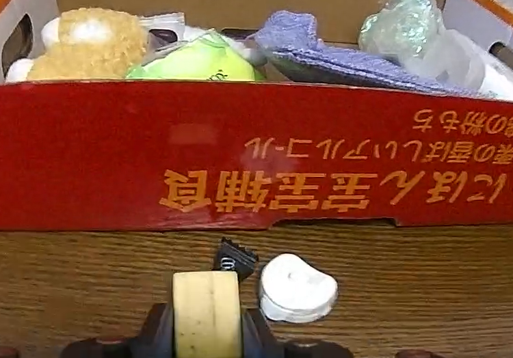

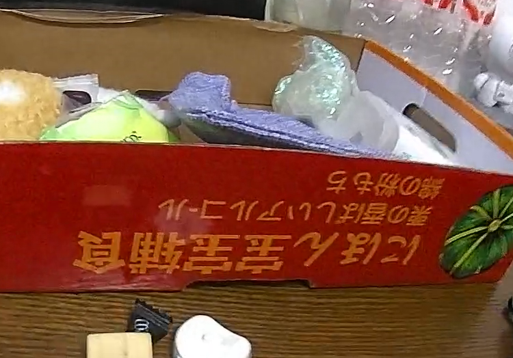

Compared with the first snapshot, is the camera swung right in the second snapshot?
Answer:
Yes.
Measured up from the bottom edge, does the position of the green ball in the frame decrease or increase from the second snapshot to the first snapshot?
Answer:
Increase.
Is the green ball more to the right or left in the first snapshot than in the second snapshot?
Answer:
Right.
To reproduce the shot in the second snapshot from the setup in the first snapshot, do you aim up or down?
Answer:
Up.
